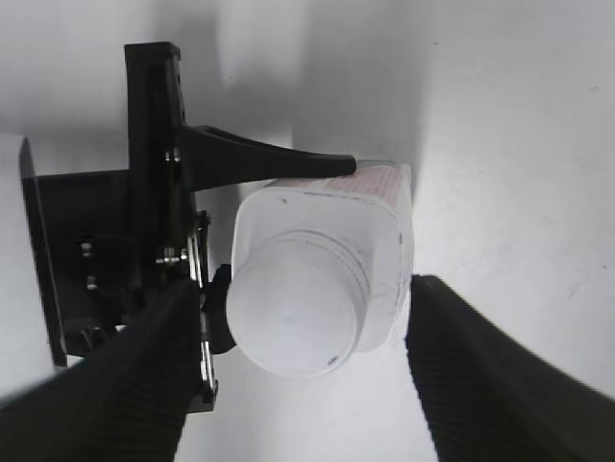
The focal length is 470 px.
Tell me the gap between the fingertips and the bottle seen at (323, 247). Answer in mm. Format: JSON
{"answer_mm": 24}
